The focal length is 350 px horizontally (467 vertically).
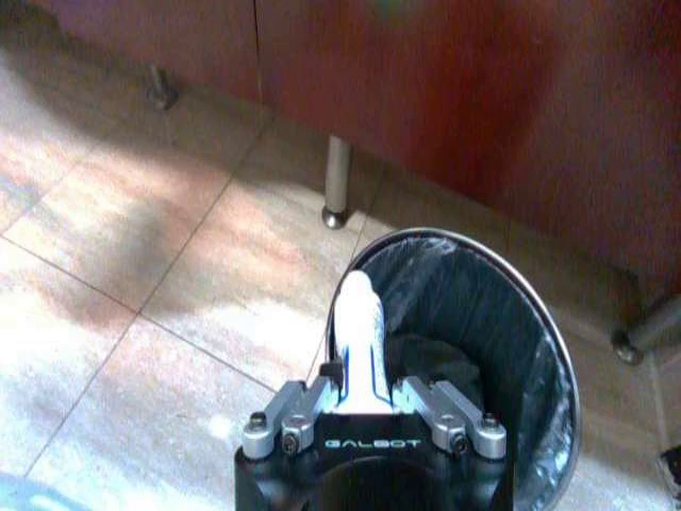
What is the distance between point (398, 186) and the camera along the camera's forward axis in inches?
31.85

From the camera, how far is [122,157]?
0.770 metres

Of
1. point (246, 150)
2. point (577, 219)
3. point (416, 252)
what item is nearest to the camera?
point (416, 252)

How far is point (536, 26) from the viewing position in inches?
15.14

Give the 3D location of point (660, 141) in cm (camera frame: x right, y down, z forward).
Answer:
(37.0, -10.6, 40.0)

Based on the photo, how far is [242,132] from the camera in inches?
33.31

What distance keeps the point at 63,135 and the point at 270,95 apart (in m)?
0.557

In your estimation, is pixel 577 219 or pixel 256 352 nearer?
pixel 577 219

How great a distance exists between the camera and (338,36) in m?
0.475

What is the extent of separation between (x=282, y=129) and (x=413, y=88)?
18.45 inches

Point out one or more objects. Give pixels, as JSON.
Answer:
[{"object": "trash bin", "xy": [531, 352]}]

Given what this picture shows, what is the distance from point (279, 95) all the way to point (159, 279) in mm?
335

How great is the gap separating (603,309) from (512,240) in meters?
0.204

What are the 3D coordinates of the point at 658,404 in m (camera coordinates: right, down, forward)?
(0.571, 0.192, 0.622)

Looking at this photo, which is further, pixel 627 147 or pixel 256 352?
pixel 256 352

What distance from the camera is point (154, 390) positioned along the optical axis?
54.5cm

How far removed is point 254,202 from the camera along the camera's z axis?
0.749 m

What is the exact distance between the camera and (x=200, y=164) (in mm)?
783
